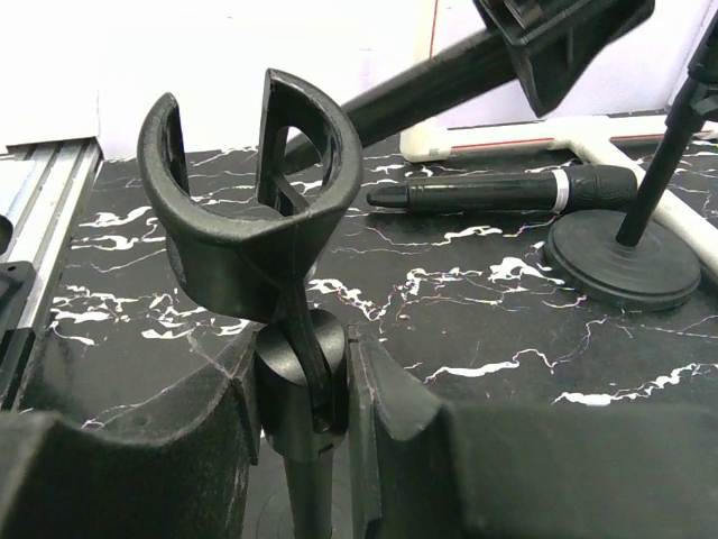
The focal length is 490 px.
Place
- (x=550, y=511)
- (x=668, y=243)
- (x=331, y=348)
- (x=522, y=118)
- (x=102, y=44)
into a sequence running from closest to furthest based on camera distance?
(x=550, y=511) → (x=331, y=348) → (x=668, y=243) → (x=102, y=44) → (x=522, y=118)

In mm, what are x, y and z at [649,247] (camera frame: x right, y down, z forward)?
(225, -17, 388)

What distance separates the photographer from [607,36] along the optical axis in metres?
0.23

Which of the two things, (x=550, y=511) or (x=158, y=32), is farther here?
(x=158, y=32)

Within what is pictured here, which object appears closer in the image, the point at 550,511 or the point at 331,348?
the point at 550,511

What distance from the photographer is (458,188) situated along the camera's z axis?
0.44 meters

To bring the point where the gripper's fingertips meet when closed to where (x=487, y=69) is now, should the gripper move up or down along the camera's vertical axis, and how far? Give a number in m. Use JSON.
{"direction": "up", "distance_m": 0.123}

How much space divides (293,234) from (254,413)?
0.136ft

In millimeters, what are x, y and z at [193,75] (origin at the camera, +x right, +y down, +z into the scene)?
(-181, -210, 520)

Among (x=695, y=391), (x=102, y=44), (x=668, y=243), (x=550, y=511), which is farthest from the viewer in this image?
(x=102, y=44)

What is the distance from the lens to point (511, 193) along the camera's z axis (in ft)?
1.43

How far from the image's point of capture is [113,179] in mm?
487

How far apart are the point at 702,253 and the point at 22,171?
64.6 centimetres

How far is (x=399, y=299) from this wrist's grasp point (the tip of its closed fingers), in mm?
222

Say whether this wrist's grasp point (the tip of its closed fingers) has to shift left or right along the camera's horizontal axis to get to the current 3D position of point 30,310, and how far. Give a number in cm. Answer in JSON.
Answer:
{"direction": "left", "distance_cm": 22.7}

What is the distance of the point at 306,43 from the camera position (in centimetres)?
52.7

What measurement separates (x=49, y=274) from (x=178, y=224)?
36.0 cm

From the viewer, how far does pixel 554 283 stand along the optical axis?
0.38 m

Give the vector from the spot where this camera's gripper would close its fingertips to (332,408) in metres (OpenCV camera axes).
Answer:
(0.009, 0.014, -0.031)

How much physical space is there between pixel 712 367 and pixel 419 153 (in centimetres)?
31.0

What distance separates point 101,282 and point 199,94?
0.26m

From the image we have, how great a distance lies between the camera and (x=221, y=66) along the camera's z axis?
521 mm

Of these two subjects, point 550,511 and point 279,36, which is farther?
point 279,36

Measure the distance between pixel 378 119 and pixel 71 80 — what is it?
392mm

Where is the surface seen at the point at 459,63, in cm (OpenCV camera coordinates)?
(5.3, -11.0, 26.4)

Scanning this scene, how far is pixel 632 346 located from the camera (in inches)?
13.29

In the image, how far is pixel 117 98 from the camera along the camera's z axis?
517 mm
